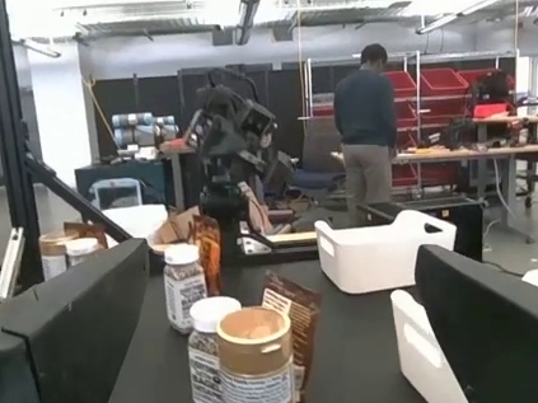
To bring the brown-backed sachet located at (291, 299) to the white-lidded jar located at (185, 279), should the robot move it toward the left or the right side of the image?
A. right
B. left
B
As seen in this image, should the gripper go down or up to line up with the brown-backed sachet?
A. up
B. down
B
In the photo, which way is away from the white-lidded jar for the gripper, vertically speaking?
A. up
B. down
A
